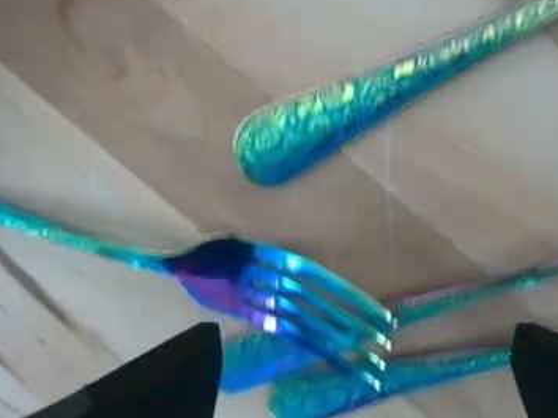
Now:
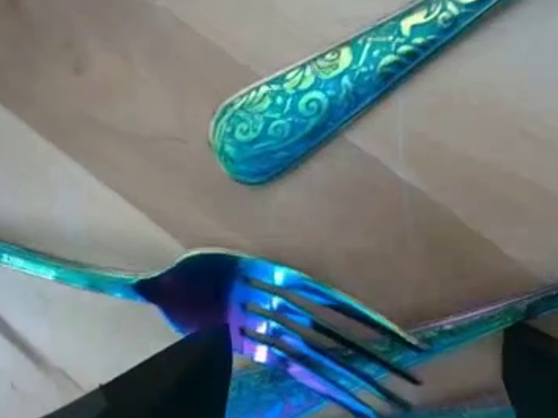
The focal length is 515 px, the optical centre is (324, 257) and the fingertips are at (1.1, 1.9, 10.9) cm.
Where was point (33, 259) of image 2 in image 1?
[67, 234]
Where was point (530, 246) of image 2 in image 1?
[478, 246]
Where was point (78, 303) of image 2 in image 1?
[106, 272]
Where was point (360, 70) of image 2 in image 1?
[359, 103]
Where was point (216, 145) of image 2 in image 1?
[238, 153]
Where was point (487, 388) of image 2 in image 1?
[445, 347]
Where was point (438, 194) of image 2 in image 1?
[413, 203]
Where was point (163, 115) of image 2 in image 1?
[190, 122]
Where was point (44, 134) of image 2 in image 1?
[84, 129]
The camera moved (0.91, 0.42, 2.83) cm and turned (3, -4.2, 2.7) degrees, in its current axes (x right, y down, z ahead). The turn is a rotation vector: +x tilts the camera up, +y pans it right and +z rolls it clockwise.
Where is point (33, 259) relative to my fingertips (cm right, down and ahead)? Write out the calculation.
Same point in image 1: (67, 234)
Lens distortion: small
With the camera's turn undone = (67, 234) rotated by (-3, 4.2, -2.7) degrees = (113, 272)
Parallax in x = 113 - 33 = 80 px
Pixels from centre = 113 - 324 = -211 px
Depth = (focal length × move right - pixels from centre × move ahead) / parallax = (515 × 0.91 - (-211) × 2.83) / 80 = (468.65 - (-597.13)) / 80 = 1065.78 / 80 = 13.3 cm
Right of the camera = (x - centre x) × depth / focal length = (33 - 324) × 13.3 / 515 = -7.5 cm
Down from the camera = (y - centre y) × depth / focal length = (259 - 257) × 13.3 / 515 = 0.1 cm
Offset = (right, down, depth) - fingertips = (-7.5, 0.1, 13.3) - (1.1, 1.9, 10.9) = (-8.6, -1.8, 2.4) cm
Between the fingers? no
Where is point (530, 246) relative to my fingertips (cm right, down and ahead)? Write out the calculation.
Same point in image 1: (478, 246)
Lens distortion: small
With the camera's turn undone = (478, 246) rotated by (-3, 4.2, -2.7) degrees = (520, 265)
Parallax in y = 265 - 246 = 19 px
Pixels from centre = 265 - 257 = 8 px
Depth = (focal length × move down - pixels from centre × move ahead) / parallax = (515 × 0.42 - 8 × 2.83) / 19 = (216.3 - 22.64) / 19 = 193.66 / 19 = 10.2 cm
Right of the camera = (x - centre x) × depth / focal length = (530 - 324) × 10.2 / 515 = 4.1 cm
Down from the camera = (y - centre y) × depth / focal length = (246 - 257) × 10.2 / 515 = -0.2 cm
Offset = (right, down, depth) - fingertips = (4.1, -0.2, 10.2) - (1.1, 1.9, 10.9) = (3.0, -2.1, -0.7) cm
Between the fingers? no
